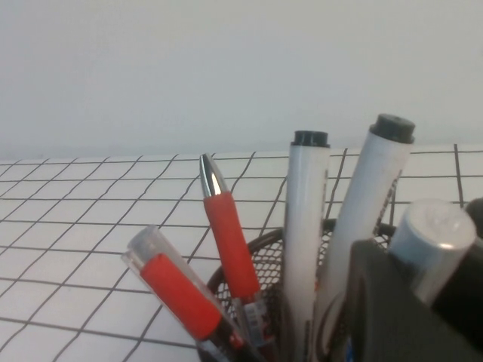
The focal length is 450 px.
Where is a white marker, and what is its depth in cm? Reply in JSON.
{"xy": [309, 157], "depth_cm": 16.0}
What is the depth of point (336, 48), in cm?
40.4
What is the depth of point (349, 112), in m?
0.43
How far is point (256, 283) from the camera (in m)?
0.17
